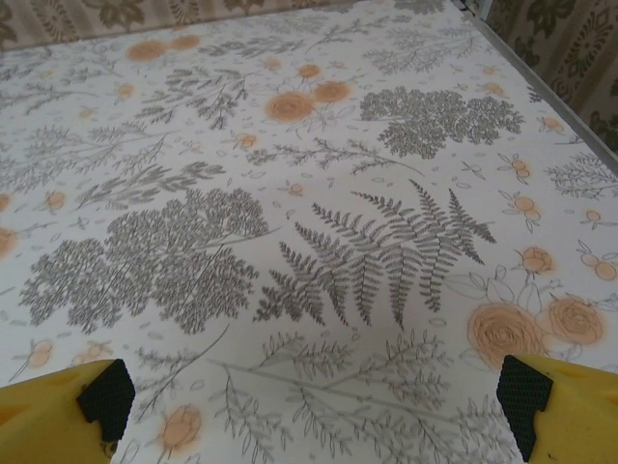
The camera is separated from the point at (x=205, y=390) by 0.19 metres.
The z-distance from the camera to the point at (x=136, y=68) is 0.37 metres.
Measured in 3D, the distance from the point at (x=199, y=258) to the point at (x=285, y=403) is 0.10 metres.
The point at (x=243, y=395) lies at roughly 0.19 metres from the camera.
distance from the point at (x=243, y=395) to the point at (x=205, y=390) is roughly 0.02 metres
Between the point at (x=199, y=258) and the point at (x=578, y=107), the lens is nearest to the point at (x=199, y=258).
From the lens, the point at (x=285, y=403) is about 0.19 metres away.
